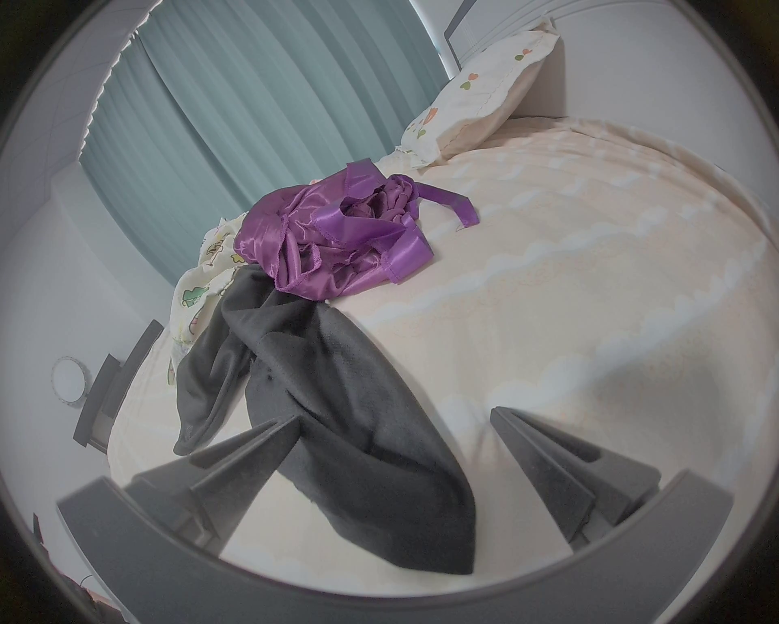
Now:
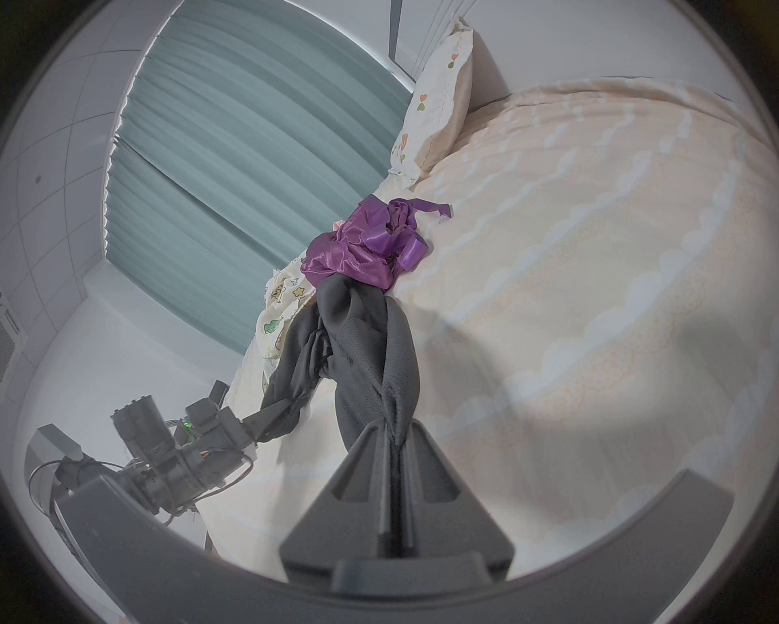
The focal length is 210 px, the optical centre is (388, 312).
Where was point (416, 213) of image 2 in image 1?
[422, 202]
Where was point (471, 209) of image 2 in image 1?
[514, 223]
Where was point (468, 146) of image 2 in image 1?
[504, 148]
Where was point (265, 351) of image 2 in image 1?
[176, 331]
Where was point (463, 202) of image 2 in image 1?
[498, 210]
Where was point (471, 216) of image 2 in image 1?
[515, 233]
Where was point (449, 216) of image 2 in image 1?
[474, 222]
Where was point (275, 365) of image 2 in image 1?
[185, 352]
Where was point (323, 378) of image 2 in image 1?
[236, 397]
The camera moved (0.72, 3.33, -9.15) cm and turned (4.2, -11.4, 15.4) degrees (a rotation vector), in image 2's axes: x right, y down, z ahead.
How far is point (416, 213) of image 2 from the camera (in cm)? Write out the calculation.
In image 1: (422, 202)
Lens distortion: too large to triangulate
Depth ~ 33.1 cm
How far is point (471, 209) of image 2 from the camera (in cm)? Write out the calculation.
In image 1: (514, 223)
Lens distortion: too large to triangulate
Depth ~ 22.5 cm
